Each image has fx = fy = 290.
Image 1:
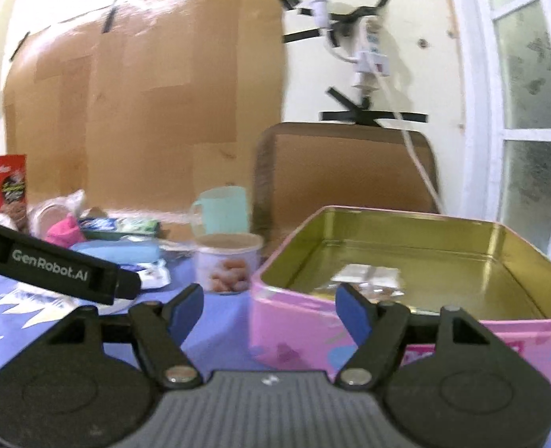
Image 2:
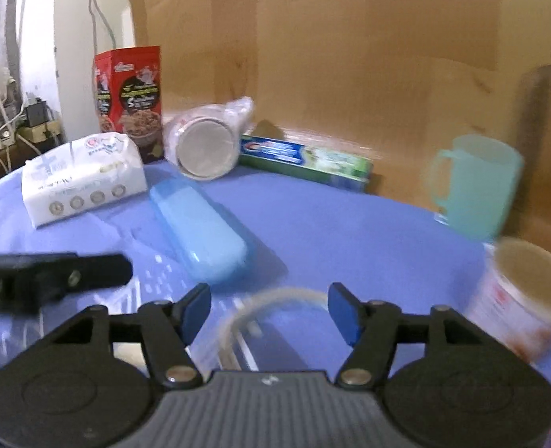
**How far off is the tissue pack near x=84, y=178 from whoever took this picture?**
About 0.273 m

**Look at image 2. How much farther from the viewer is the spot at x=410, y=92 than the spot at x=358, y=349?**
About 0.260 m

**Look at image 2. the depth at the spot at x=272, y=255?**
About 0.241 m

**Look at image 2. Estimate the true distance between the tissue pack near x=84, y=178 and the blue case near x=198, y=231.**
About 0.175 m

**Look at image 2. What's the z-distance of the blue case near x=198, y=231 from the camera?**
About 0.212 m

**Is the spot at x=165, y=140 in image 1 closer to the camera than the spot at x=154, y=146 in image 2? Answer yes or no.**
No

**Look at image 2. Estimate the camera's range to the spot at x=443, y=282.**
About 0.209 m

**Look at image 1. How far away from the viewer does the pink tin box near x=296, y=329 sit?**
About 0.198 m

